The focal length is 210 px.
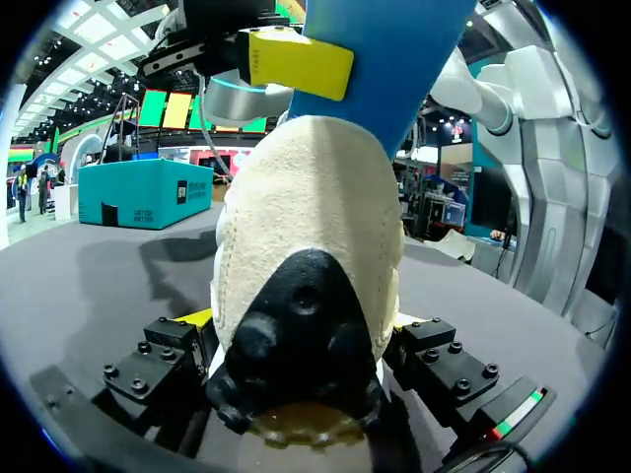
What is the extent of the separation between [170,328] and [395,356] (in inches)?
3.85

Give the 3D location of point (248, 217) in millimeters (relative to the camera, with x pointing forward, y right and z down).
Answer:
(65, -19, -6)

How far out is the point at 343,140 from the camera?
2.55 inches

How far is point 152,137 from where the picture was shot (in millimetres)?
4186

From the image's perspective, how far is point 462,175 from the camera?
150.34 inches

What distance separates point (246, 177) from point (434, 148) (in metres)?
6.082

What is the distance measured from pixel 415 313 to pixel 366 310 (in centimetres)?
14.1

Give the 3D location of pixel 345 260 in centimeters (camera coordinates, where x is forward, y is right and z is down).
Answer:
(6.3, 1.1, 0.7)

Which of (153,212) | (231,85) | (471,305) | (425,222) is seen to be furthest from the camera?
(425,222)

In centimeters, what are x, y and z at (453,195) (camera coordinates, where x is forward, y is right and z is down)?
(401.7, 339.5, -95.8)

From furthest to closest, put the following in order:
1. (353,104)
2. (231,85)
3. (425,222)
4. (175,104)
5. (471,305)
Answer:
(175,104), (425,222), (231,85), (471,305), (353,104)

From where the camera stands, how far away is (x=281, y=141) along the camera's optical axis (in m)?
0.066

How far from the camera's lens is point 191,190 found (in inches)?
18.80

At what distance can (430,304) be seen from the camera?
18.3cm

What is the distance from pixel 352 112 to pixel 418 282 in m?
0.240

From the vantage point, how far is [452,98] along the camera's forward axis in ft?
1.052

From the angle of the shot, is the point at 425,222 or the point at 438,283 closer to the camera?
the point at 438,283

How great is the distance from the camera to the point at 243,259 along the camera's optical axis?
63 mm

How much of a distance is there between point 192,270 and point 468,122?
5.960m

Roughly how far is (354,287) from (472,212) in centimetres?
130.8

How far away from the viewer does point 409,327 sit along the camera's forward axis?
0.249ft

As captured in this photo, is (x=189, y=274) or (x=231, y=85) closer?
(x=189, y=274)

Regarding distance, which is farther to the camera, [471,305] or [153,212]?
[153,212]
